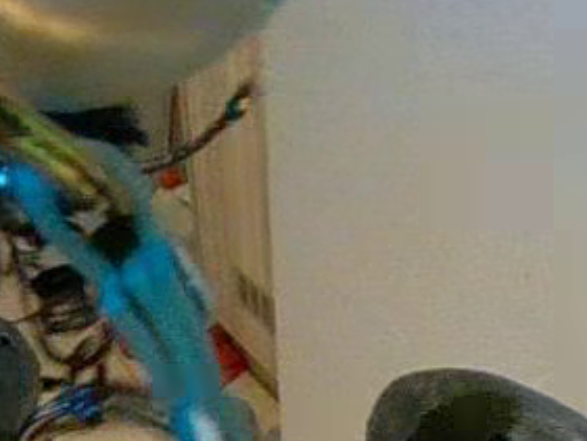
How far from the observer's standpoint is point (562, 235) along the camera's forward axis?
499 mm

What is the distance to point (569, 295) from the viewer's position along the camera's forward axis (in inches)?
19.98

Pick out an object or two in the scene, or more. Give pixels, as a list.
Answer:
- blue strap [166, 350]

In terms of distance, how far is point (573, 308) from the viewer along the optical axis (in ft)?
1.664

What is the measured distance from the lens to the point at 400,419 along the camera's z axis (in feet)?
0.321

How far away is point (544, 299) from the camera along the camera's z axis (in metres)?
0.524

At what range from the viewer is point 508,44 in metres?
0.497
